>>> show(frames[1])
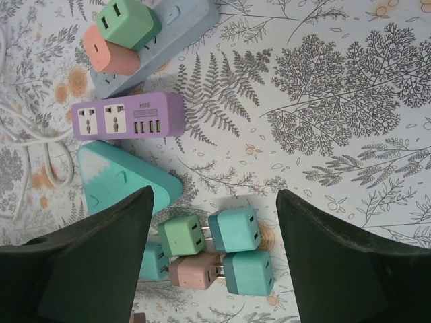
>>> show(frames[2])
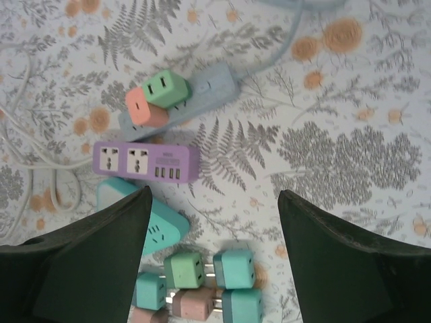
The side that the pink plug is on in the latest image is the left.
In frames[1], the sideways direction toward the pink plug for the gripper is left.
